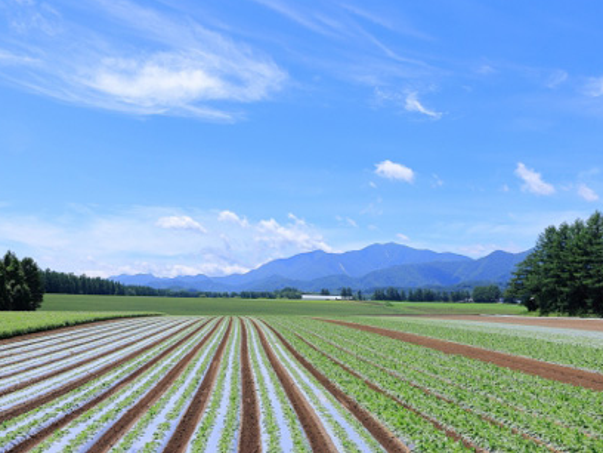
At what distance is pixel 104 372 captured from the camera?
20.4 metres

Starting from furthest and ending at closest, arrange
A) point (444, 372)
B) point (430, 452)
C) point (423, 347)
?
point (423, 347), point (444, 372), point (430, 452)

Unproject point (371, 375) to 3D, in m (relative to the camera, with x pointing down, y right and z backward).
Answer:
(6.42, 2.98, -20.66)

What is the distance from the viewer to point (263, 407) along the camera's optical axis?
14.7m

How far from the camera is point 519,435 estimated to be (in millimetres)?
12204

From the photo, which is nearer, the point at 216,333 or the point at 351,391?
the point at 351,391

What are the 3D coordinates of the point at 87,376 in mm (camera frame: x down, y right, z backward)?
(6282, -8956, -19213)

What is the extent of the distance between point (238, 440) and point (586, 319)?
268 ft

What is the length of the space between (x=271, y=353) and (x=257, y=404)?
1400 centimetres

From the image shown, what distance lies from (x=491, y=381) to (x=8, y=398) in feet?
59.0

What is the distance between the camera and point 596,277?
82143mm

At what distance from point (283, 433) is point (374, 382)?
25.5ft

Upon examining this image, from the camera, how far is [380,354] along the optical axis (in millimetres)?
27843

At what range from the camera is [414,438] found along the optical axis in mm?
11748

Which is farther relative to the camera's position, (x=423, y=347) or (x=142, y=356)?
(x=423, y=347)

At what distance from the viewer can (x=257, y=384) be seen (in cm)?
1862

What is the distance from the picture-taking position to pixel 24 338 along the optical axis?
33.1 metres

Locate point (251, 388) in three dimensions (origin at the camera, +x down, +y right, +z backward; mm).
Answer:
(6120, -1905, -17765)

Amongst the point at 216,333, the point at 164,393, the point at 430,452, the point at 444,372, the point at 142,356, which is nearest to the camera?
the point at 430,452

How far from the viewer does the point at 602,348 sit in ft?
105

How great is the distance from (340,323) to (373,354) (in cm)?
3358

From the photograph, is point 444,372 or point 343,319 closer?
point 444,372

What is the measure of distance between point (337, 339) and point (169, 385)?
2086cm
